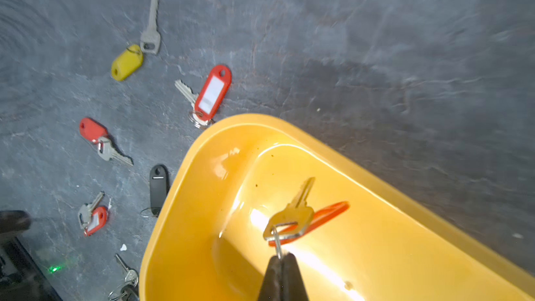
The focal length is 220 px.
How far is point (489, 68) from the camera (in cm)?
12.9
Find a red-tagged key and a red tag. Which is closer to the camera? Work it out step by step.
Red-tagged key: pixel (217, 83), depth ≈ 19.1 cm
Red tag: pixel (100, 213), depth ≈ 24.9 cm
Depths: 19.1 < 24.9
Closer: red-tagged key
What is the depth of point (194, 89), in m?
0.202
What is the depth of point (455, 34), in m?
0.134
